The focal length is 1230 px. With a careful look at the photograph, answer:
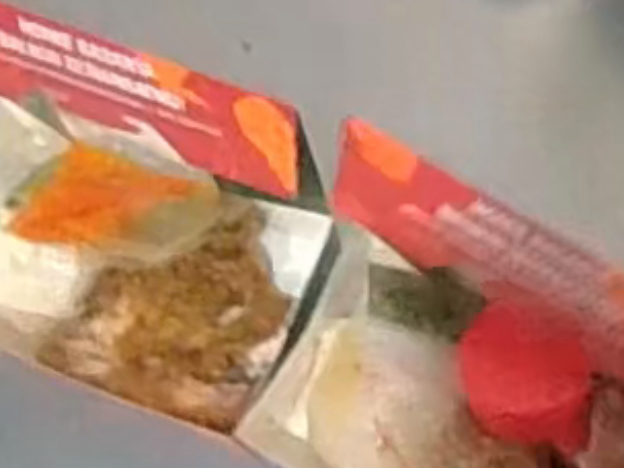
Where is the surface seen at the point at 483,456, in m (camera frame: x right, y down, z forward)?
(0.073, 0.096, 0.521)

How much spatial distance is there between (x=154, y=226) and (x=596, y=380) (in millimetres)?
215

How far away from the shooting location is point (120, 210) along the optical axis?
571 mm

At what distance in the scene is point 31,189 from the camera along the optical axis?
594 mm

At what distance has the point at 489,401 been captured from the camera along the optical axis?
19.99 inches

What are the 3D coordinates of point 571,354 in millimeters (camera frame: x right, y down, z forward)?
(107, 49, 497)

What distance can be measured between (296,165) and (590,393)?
151mm

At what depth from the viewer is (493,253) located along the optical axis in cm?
45.7

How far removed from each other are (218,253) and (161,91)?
0.386 ft

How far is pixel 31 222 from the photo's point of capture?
572 mm

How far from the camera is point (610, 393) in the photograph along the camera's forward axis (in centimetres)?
49.2

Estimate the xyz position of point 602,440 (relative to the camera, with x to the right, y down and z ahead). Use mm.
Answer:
(117, 83, 484)

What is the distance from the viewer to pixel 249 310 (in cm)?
59.5

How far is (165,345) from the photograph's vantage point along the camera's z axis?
0.596 metres

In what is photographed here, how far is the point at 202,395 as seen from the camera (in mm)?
566

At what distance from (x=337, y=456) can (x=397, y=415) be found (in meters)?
0.038
